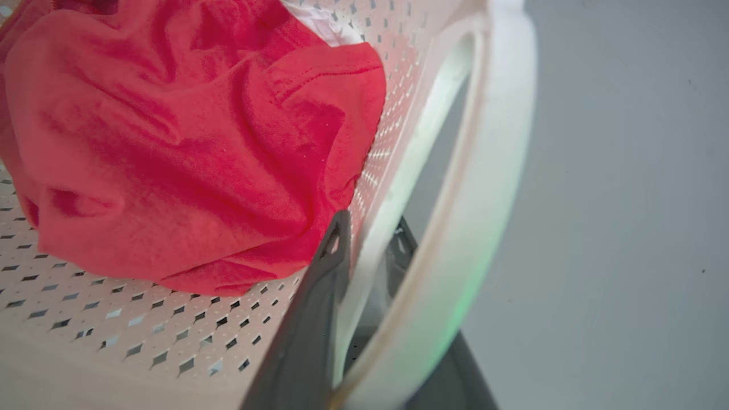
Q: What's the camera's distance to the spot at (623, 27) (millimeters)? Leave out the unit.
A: 350
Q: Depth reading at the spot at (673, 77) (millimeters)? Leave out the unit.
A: 350
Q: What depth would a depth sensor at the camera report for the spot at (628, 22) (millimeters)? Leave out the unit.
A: 353
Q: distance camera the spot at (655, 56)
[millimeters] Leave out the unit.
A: 351
